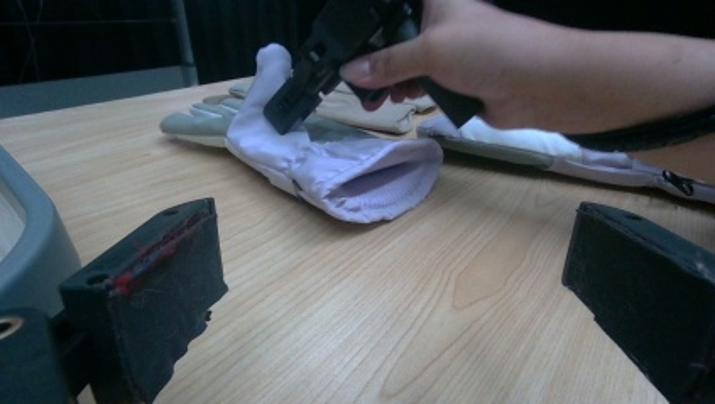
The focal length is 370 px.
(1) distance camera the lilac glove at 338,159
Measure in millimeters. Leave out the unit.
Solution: 227
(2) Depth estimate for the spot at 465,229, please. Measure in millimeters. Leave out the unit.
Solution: 237
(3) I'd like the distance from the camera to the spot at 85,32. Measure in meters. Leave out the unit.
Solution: 1.183
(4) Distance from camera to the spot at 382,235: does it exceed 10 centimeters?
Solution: Yes
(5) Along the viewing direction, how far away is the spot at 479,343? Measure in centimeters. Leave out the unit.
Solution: 16.0
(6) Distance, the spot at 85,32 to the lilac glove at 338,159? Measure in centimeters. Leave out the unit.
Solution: 139.3
